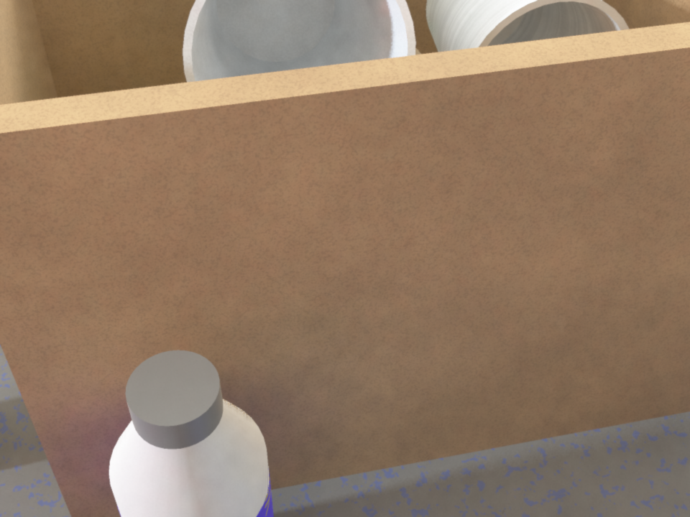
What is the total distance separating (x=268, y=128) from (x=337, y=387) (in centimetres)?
14.0

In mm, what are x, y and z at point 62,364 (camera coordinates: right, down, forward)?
(-104, 39, 344)

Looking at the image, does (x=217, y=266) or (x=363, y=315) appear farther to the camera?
(x=363, y=315)

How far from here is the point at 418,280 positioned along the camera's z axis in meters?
0.35

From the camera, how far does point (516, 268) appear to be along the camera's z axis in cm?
36.0

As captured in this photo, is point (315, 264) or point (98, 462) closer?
point (315, 264)

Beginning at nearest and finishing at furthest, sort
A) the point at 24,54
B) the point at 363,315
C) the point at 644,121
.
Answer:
1. the point at 644,121
2. the point at 363,315
3. the point at 24,54

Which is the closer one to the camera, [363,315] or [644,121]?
[644,121]

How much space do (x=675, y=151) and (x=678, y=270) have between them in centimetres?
6.8

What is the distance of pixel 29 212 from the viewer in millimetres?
291

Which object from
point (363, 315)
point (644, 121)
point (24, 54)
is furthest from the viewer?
point (24, 54)

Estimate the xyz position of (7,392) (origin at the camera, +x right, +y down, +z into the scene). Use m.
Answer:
(-0.170, 0.068, 0.474)

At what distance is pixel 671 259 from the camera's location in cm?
37.7

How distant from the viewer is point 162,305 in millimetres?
333

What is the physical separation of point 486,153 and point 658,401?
0.20 m

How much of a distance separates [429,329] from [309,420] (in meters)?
0.07

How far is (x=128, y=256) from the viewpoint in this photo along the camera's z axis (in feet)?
1.03

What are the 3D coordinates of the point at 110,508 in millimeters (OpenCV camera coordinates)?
(-105, 112, 419)

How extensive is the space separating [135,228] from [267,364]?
3.56 inches

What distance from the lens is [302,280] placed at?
0.34 metres

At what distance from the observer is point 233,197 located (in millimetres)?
304

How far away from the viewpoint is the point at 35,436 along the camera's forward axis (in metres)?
0.46

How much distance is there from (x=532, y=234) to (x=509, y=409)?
4.48 inches
